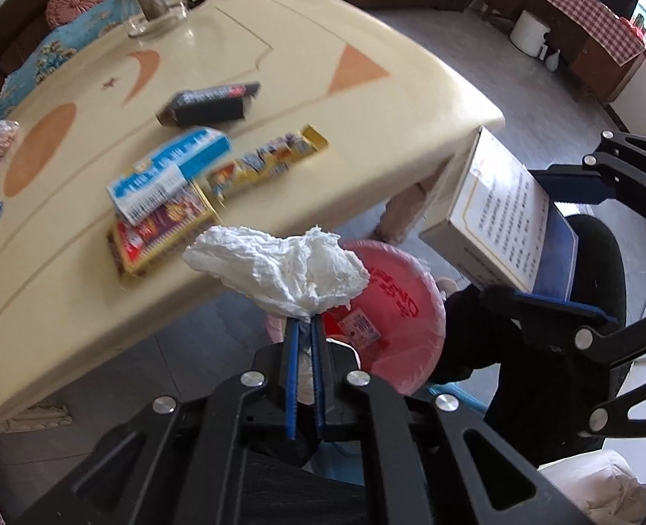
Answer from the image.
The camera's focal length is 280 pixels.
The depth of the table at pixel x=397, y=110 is 0.276 meters.
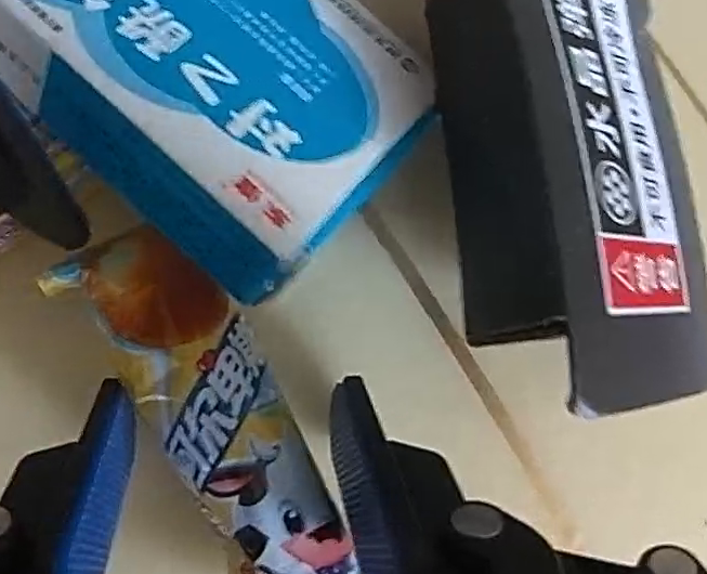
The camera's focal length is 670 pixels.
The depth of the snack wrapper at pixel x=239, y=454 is 0.118 meters.
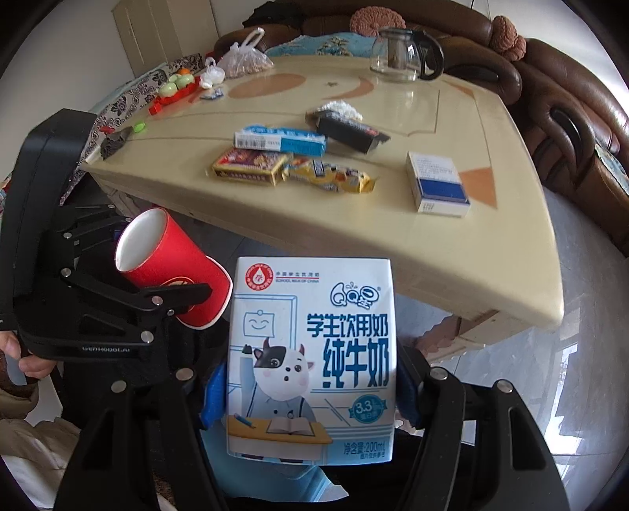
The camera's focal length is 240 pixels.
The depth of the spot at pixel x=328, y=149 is 0.299 meters.
